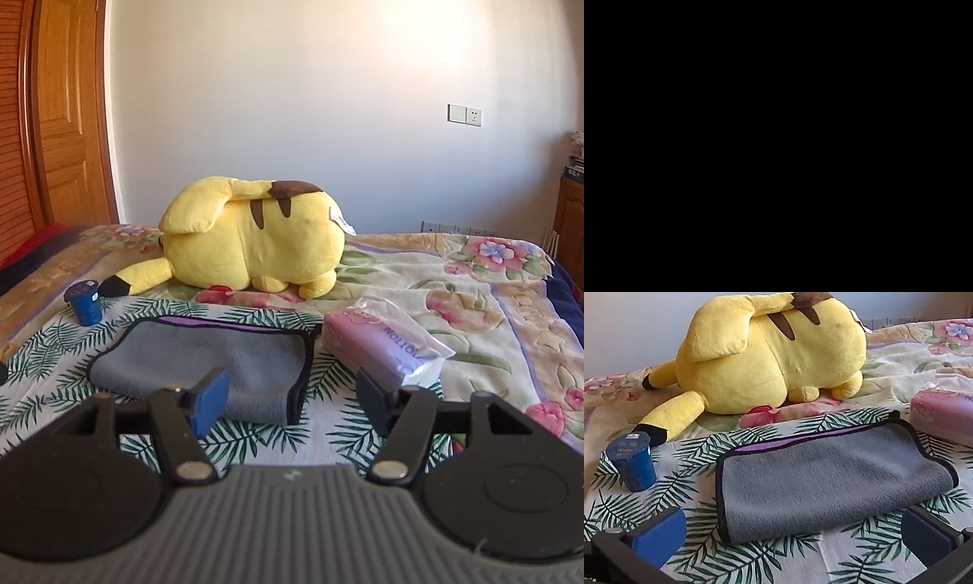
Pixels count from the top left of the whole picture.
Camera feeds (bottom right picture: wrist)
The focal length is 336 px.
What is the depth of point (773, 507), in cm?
38.0
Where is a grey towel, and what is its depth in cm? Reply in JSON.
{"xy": [829, 480], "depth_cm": 42.1}
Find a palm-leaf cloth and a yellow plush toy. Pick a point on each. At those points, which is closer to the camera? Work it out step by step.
Palm-leaf cloth: pixel (865, 566), depth ≈ 31.7 cm
Yellow plush toy: pixel (766, 363), depth ≈ 61.1 cm
Comparison: 31.7 < 61.1
Closer to the camera: palm-leaf cloth
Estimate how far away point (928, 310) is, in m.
1.68
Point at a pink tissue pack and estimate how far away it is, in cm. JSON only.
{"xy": [959, 418], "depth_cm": 46.0}
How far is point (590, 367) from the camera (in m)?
1.52
